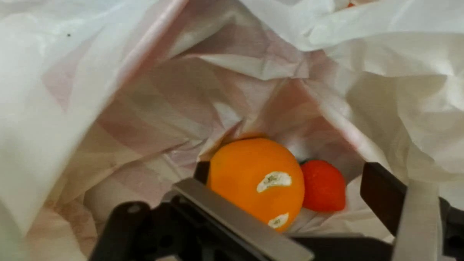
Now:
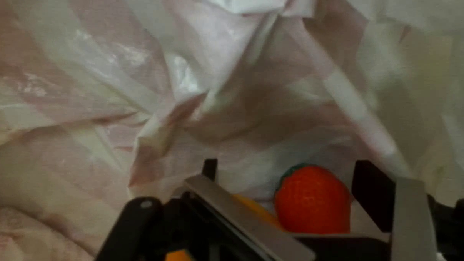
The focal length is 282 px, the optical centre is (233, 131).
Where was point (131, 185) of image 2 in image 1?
hidden
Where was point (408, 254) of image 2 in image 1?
on the gripper
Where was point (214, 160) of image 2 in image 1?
on the gripper
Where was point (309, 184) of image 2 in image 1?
[327, 179]
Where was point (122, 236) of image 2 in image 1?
on the gripper
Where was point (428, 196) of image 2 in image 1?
on the gripper
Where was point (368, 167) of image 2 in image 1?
on the gripper
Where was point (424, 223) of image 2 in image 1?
on the gripper
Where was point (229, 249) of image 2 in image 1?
on the gripper
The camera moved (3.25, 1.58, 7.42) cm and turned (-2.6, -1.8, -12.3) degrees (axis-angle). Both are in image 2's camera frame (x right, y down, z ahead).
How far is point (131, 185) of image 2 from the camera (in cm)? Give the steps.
Same point in image 1: hidden, so can't triangulate
Estimated depth: about 17.8 cm
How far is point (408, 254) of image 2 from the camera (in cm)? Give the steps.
Same point in image 1: it moves with the camera, so can't triangulate
Estimated depth: about 7.5 cm
